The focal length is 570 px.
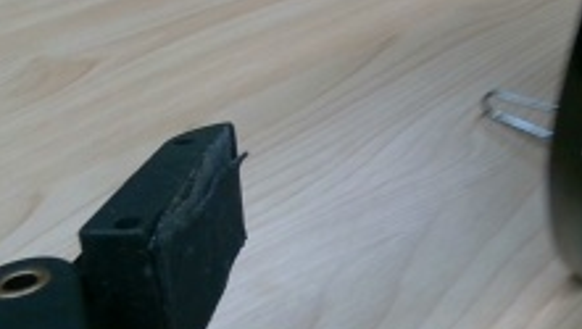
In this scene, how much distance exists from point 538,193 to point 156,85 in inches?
6.90

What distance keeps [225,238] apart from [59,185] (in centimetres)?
15.9

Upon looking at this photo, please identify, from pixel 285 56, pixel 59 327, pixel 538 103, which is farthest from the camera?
pixel 285 56

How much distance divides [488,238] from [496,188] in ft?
0.083

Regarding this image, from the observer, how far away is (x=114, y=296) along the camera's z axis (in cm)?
7.6

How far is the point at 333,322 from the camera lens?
196mm

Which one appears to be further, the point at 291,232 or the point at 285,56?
the point at 285,56

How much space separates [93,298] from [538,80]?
24.6 cm

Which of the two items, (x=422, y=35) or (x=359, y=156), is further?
(x=422, y=35)

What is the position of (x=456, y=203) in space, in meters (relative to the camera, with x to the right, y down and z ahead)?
(0.067, 0.016, 0.223)

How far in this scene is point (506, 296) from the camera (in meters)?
0.197

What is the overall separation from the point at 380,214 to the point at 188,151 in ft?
0.449

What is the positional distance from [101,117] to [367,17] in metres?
0.139

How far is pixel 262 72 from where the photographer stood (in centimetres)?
27.5

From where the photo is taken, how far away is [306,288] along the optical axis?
205 mm

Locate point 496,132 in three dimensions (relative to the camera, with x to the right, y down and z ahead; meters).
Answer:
(0.092, -0.014, 0.246)

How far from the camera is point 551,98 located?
0.258 meters

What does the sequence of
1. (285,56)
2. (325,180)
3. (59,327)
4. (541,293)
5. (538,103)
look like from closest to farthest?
1. (59,327)
2. (541,293)
3. (325,180)
4. (538,103)
5. (285,56)

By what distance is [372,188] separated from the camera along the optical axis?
230 mm

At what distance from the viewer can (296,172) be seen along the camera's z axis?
0.237 metres

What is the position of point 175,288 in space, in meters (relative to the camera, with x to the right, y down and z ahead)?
(-0.015, 0.016, 0.079)

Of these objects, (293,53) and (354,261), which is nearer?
(354,261)

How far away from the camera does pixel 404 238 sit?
215 mm
